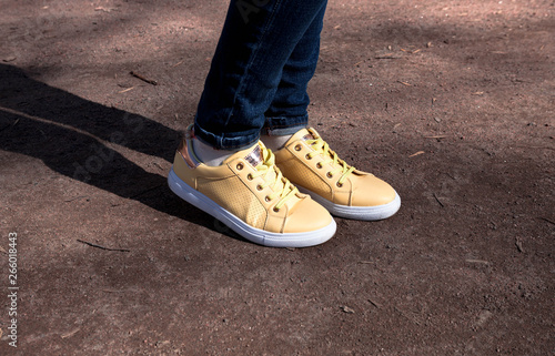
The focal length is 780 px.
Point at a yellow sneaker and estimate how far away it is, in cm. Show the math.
Location: (252, 197)
Edge pixels: (174, 162), (332, 235)
Size in pixels = sqrt((332 - 174)**2 + (235 - 162)**2) = 174 px
True size ~ 25.1 cm
Distance from the camera = focal length * true size / size in pixels = 780 * 25.1 / 174 = 112.5 cm
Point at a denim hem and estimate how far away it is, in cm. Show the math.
Location: (226, 141)
Edge pixels: (194, 134), (255, 142)
Size in pixels = sqrt((255 - 194)**2 + (142 - 134)**2) = 62 px
True size ~ 8.6 cm
Distance from the camera = focal length * true size / size in pixels = 780 * 8.6 / 62 = 108.2 cm
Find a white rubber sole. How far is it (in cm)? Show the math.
Location: (243, 226)
Edge pixels: (168, 184), (319, 244)
Size in pixels = sqrt((319 - 168)**2 + (244 - 184)**2) = 162 px
True size ~ 23.5 cm
Distance from the camera = focal length * true size / size in pixels = 780 * 23.5 / 162 = 113.1 cm
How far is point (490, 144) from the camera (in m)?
1.382
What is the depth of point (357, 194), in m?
1.174
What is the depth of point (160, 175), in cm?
128.7
